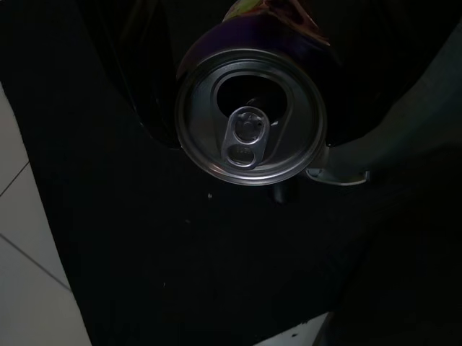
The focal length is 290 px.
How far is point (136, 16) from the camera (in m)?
0.064
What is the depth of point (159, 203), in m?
0.600
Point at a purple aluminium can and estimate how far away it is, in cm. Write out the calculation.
Pixel: (258, 77)
Edge pixels: (178, 92), (337, 92)
Span in pixels = 337 - 178 = 159 px
Actual span ≈ 4.6 cm
Depth = focal length * actual span / span in pixels = 290 * 4.6 / 159 = 8.4 cm
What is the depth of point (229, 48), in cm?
7.6
